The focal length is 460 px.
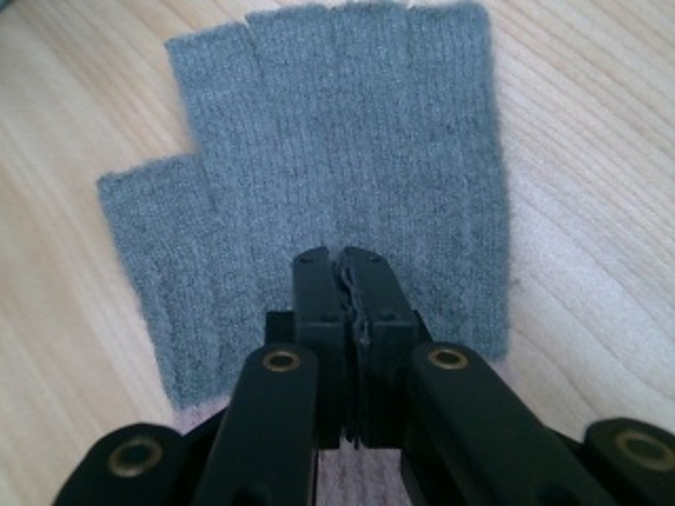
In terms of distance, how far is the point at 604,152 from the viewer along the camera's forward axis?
13.6cm

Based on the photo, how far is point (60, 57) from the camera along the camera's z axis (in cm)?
15.0

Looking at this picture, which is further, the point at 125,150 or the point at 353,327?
the point at 125,150

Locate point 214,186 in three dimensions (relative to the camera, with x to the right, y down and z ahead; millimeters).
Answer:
(-33, -18, 119)

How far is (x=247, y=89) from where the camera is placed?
0.397 feet

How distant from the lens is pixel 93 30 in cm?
15.1

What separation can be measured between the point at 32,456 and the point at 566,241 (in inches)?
6.61

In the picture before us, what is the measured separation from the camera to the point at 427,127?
0.12 meters

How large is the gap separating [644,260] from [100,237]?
15.8 centimetres

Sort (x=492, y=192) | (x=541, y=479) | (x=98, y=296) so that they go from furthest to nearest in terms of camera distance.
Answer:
(x=98, y=296) > (x=492, y=192) > (x=541, y=479)

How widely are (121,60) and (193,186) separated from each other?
6.5 cm

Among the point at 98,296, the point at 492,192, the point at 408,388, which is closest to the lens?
the point at 408,388

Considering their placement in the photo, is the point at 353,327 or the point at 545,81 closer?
the point at 353,327

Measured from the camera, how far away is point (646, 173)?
5.30 inches

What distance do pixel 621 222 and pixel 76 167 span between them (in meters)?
0.17

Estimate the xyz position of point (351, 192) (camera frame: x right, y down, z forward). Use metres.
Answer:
(0.003, -0.015, 0.117)

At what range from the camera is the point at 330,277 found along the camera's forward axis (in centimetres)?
9.1

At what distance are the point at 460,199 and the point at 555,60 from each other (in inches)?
2.50

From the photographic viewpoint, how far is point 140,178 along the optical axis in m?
0.12

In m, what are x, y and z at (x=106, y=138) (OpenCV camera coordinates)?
(-0.076, -0.038, 0.145)

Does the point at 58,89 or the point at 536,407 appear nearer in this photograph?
the point at 536,407

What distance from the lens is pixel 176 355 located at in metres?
0.11
